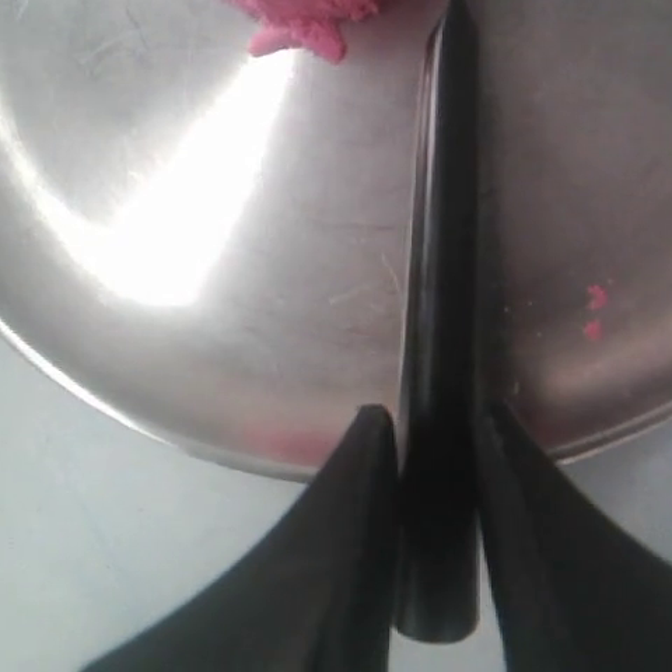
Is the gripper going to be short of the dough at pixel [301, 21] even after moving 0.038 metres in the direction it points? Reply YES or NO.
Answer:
YES
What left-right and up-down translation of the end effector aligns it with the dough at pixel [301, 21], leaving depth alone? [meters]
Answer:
left by 0.024, then up by 0.077
